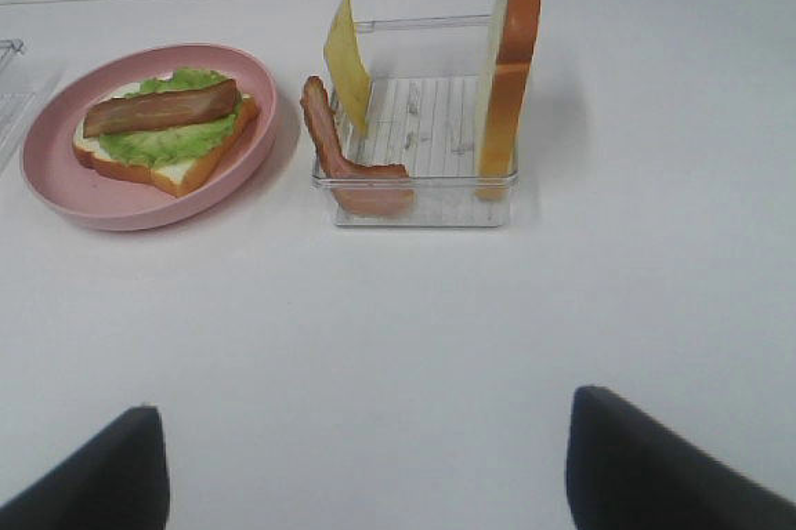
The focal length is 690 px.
### Is 20 cm more than the distance from the fingertips to the bread slice located at column 183, row 177? (yes/no)
no

